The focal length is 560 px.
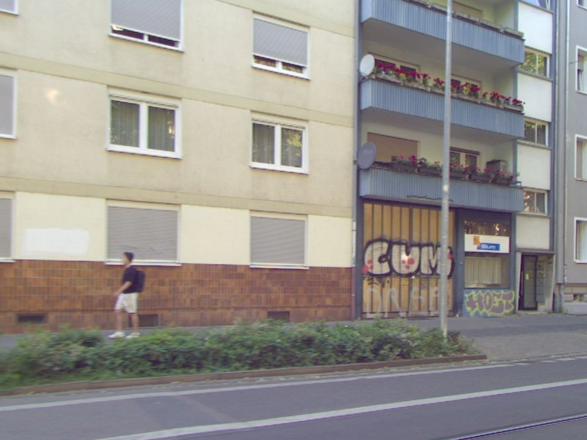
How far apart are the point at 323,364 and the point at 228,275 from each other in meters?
6.31

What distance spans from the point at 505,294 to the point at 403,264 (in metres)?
5.13

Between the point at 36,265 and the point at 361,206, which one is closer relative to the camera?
the point at 36,265

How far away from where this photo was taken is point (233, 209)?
1590 centimetres

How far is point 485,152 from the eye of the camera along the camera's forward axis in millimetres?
22676

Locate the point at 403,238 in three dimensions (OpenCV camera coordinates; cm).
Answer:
(375, 63, 1916)

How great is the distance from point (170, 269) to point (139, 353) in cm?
639

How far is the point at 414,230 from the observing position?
19.6m

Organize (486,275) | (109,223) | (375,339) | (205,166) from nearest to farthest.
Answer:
(375,339) < (109,223) < (205,166) < (486,275)

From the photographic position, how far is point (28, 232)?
1315 centimetres

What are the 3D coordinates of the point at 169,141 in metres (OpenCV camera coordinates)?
(-3.35, -2.01, 15.41)

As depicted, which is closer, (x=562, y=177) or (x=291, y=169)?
(x=291, y=169)

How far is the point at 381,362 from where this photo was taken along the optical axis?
1029 cm

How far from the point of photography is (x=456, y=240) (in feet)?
66.6

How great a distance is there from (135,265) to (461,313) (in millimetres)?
11195

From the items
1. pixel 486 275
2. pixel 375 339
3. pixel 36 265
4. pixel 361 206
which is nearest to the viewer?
pixel 375 339

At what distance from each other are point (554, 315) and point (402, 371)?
12.4m

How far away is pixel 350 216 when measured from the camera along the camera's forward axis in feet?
58.4

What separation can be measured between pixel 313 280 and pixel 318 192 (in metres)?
2.63

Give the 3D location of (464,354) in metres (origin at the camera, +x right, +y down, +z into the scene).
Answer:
(3.53, 2.68, 11.45)

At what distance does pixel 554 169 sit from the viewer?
23.2 metres

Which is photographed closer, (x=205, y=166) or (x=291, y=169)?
(x=205, y=166)

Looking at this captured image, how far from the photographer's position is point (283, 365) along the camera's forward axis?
9.48 meters
